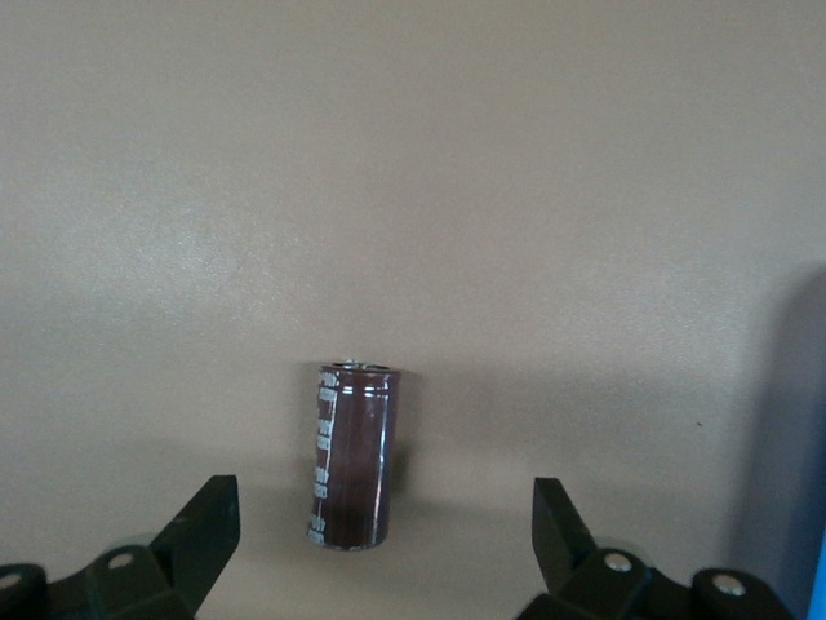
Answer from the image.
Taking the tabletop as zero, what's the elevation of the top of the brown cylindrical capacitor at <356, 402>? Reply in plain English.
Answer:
Its top is 2.8 cm up.
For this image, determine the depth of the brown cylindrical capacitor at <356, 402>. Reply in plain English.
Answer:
Maybe 17.0 cm.
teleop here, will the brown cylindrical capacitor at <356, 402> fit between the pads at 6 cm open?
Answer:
yep
